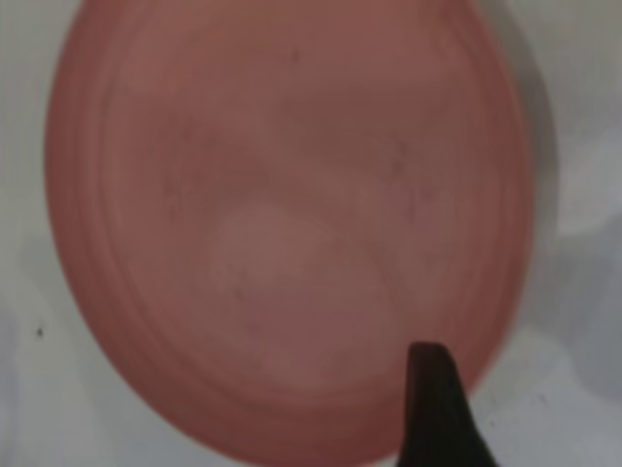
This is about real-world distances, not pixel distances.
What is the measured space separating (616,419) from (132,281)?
19.9 cm

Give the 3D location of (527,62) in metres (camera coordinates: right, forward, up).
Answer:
(0.067, 0.179, 0.053)

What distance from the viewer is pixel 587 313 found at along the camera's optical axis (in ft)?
0.592

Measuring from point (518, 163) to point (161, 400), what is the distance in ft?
0.587

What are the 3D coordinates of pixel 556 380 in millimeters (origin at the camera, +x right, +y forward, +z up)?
(79, 188, -45)

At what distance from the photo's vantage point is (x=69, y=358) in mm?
317

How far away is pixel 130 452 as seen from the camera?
30.4 cm

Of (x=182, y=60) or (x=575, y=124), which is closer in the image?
(x=575, y=124)

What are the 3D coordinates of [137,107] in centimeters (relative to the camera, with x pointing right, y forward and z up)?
(-7.3, 25.7, 5.7)

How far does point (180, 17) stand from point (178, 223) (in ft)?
0.276

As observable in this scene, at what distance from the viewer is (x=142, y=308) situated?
0.270 metres

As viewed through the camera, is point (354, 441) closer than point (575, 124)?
No

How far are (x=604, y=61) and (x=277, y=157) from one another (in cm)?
11.2

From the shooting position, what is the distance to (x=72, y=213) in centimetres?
27.6

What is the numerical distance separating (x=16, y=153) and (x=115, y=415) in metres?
0.146

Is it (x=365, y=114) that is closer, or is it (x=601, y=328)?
(x=601, y=328)

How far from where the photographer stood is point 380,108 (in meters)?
0.200

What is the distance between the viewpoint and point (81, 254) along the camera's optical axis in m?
0.276

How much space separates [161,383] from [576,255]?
179 millimetres

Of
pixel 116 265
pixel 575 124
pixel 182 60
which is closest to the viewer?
pixel 575 124

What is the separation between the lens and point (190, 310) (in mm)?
261

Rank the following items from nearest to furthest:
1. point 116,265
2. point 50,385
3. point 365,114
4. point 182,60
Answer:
point 365,114, point 182,60, point 116,265, point 50,385

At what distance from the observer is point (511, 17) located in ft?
0.589
